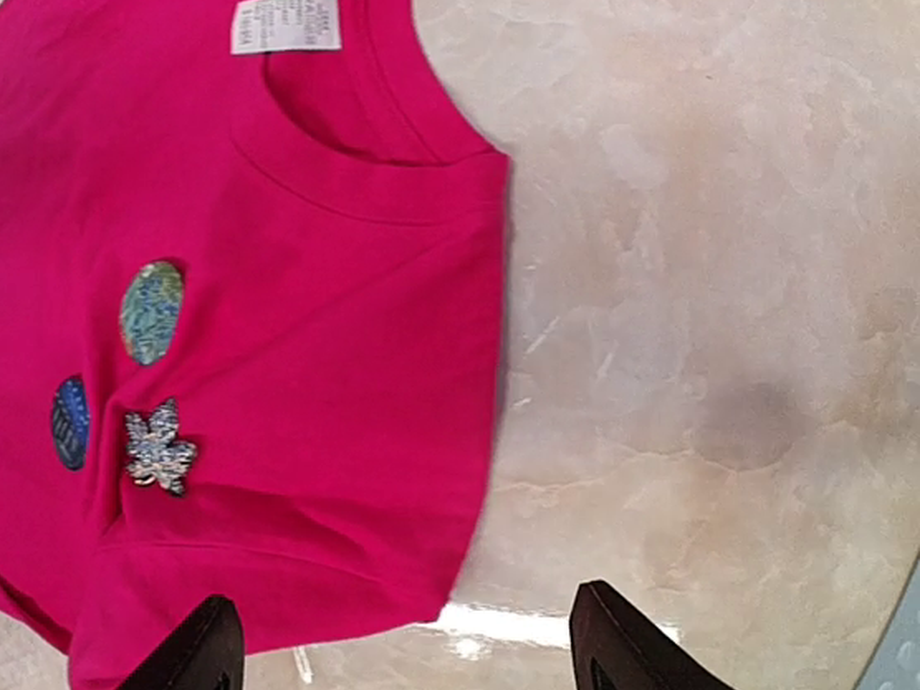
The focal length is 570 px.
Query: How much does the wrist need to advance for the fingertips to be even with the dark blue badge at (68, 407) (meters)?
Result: 0.135
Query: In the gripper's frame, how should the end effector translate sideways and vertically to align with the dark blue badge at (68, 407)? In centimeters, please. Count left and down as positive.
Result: (15.4, 4.6)
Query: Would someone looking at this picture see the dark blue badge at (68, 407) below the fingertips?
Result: no
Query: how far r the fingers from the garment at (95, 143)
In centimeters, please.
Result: 26.0
